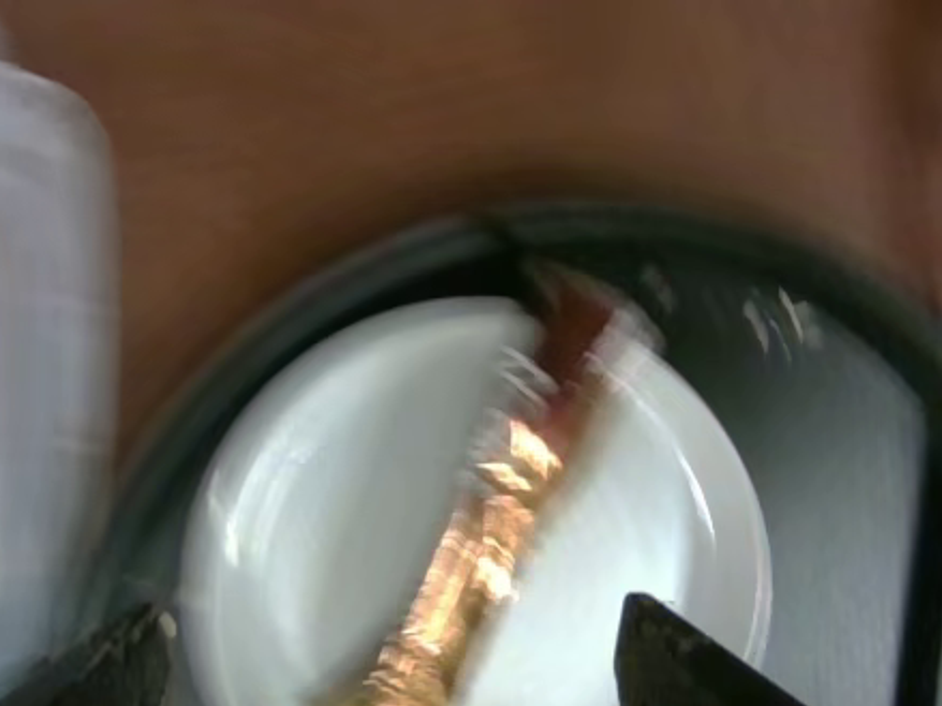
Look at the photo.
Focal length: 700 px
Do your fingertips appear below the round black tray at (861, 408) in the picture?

yes

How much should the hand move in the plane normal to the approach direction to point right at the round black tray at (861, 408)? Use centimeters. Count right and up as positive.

(17, -5)

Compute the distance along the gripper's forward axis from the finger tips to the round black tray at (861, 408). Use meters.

0.15

